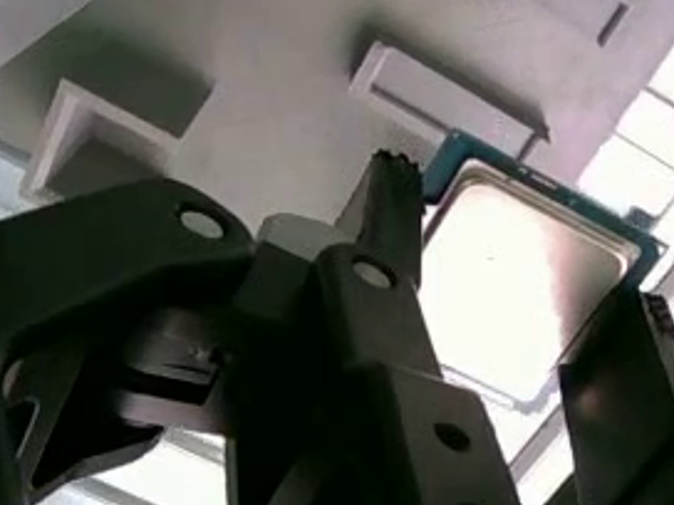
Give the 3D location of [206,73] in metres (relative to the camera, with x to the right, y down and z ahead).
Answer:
(-0.037, -0.052, 0.296)

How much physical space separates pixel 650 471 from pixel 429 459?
5.5cm

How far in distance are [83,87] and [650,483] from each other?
188mm

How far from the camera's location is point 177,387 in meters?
0.109

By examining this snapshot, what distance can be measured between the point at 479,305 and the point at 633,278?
2.3cm

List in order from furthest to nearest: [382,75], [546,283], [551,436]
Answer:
[551,436], [382,75], [546,283]

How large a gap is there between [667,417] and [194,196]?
2.60 inches

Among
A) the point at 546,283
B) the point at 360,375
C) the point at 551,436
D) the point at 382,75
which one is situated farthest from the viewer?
the point at 551,436

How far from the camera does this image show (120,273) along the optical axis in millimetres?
97

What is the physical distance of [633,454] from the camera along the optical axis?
128mm

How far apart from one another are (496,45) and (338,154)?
0.189ft

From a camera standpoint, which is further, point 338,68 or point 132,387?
point 338,68

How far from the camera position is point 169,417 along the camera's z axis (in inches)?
4.31

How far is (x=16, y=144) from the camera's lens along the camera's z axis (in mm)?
324

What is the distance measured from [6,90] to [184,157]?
0.180 feet

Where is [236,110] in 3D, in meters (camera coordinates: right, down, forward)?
(-0.029, -0.042, 0.300)

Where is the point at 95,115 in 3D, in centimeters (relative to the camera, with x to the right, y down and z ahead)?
(-6.8, -3.9, 29.2)

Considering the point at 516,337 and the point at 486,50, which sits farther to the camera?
the point at 486,50

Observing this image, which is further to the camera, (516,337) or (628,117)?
(628,117)

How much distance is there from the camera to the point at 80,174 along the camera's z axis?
0.954ft

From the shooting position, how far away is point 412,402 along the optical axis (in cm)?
8.9

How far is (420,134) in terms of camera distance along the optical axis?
0.287 metres

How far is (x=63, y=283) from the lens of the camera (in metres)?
0.093
